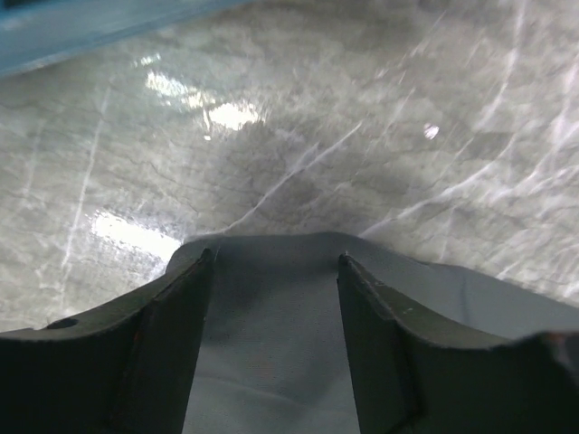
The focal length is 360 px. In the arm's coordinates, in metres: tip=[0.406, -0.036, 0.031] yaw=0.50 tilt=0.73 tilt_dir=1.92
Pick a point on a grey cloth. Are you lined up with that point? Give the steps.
Grey cloth: pixel (272, 374)
Where the gripper would land if lowered straight down: (270, 250)
Offset right in the image: about 0.001 m
Offset up in the image: about -0.064 m
Image right, in the arm's axes = (cos(yaw), sin(yaw)) = (cos(0.50), sin(0.50)) = (0.878, 0.479)
Image up, in the arm's axes = (-sin(yaw), cos(yaw)) = (-0.479, 0.878)
Move = offset right * image right + offset up * image up = 0.001 * (0.878, 0.479) + (-0.064) * (-0.479, 0.878) = (0.032, -0.056) m
Goal = tip + move = (0.406, -0.036) + (0.032, -0.056) = (0.438, -0.092) m
Length of the move = sqrt(0.032^2 + (-0.056)^2) = 0.064 m
Lined up (within 0.02 m)? 0.064 >= 0.02, so no
